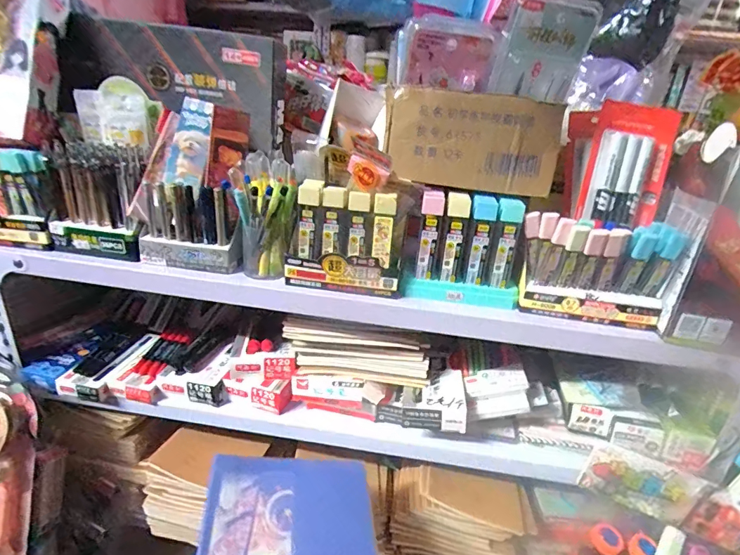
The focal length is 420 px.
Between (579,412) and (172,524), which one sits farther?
(172,524)

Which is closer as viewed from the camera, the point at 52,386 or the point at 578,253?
the point at 578,253

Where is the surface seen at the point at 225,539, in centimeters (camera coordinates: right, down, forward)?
(-15.1, 27.4, 43.7)

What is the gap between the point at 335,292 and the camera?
0.518m

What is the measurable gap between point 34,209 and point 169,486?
437 millimetres

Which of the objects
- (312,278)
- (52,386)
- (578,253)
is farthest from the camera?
(52,386)

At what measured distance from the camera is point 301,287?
516 millimetres

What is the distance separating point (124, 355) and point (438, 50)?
0.617m

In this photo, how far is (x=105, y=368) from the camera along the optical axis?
626 mm

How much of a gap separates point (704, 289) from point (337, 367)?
1.451 feet

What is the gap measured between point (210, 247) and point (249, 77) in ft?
0.780

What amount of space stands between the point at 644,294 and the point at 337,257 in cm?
35.7

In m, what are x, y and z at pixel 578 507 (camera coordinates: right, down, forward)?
(0.301, 0.333, 0.607)

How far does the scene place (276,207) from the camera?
0.493 m

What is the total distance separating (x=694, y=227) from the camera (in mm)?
439

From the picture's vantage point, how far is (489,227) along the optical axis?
0.483 m

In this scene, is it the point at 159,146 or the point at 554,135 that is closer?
the point at 554,135

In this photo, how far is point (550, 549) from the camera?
62.5 centimetres

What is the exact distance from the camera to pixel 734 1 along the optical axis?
5.019 feet

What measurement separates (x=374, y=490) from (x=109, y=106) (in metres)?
0.655

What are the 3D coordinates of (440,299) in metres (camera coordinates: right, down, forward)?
(0.087, 0.027, 0.515)

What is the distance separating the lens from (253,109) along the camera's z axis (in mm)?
564

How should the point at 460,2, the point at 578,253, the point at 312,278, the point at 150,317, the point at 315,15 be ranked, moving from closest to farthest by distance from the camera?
the point at 578,253
the point at 312,278
the point at 150,317
the point at 460,2
the point at 315,15
